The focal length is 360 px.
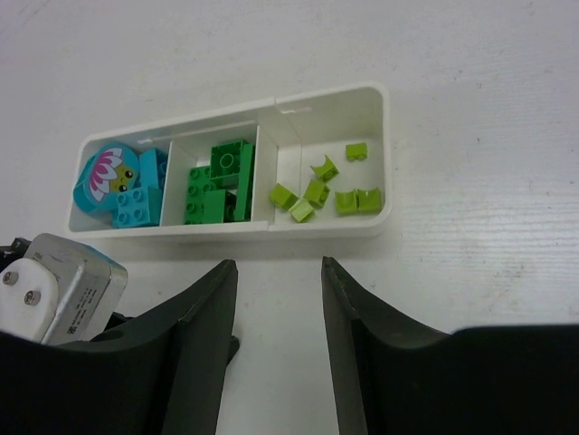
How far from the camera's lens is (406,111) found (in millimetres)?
283

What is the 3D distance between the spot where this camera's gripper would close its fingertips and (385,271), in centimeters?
13.5

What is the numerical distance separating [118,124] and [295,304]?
29.8 centimetres

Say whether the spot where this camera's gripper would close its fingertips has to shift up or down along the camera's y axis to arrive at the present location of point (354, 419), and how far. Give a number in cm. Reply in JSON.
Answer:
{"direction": "down", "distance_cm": 2.1}

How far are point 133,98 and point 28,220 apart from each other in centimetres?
19.8

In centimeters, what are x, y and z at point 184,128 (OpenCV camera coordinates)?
(-8.8, -7.6, 29.4)

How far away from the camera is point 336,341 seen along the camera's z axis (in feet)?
0.311

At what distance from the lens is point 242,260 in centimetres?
30.7

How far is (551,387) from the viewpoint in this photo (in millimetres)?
30

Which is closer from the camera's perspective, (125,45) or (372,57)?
(372,57)

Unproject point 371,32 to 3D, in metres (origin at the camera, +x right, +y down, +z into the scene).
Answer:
(0.070, -0.165, 0.312)

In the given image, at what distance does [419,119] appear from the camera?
278 millimetres

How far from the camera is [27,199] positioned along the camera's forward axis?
442mm

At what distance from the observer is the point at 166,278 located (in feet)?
1.093

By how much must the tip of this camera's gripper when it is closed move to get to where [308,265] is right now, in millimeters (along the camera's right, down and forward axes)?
(19, 16, 135)

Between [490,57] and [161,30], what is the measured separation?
0.357m

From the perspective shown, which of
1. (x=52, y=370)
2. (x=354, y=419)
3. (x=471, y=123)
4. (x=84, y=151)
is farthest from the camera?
(x=84, y=151)

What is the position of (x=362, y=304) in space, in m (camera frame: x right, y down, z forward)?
(0.019, 0.022, 0.094)

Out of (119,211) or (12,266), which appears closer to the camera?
(12,266)

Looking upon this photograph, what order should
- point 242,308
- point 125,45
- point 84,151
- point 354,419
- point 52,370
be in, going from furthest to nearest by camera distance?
point 125,45
point 84,151
point 242,308
point 354,419
point 52,370

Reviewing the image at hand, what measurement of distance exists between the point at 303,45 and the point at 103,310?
0.944 ft

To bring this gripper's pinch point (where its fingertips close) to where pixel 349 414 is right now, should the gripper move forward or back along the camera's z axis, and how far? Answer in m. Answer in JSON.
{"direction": "back", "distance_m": 0.074}

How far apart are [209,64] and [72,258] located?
29.6 cm

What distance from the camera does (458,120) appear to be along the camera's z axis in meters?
0.266

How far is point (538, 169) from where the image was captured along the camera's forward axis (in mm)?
238

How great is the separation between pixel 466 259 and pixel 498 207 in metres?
0.042

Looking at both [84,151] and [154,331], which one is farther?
[84,151]
